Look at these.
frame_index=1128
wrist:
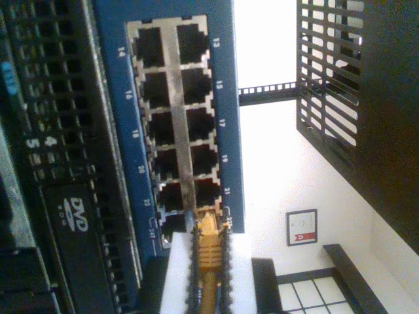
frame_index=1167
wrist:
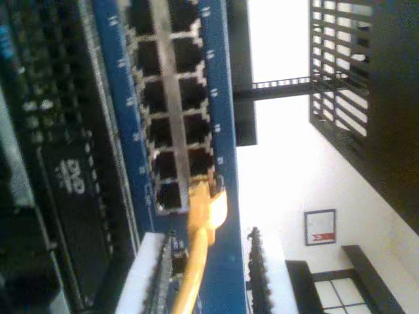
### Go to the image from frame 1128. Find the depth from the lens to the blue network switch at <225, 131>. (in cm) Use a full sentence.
The distance from the camera to the blue network switch at <225, 131> is 14.6 cm.

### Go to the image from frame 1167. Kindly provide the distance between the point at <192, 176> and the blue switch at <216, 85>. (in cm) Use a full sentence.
Going straight from the point at <192, 176> to the blue switch at <216, 85> covers 3.8 cm.

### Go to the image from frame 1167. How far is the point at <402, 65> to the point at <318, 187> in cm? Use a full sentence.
The distance separating the point at <402, 65> and the point at <318, 187> is roughly 285.3 cm.

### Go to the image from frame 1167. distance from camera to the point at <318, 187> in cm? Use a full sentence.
Relative to the camera, the point at <318, 187> sits at a depth of 308.3 cm.

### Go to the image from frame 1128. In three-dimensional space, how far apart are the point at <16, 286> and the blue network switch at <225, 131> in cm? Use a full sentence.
The direct distance between the point at <16, 286> and the blue network switch at <225, 131> works out to 9.4 cm.

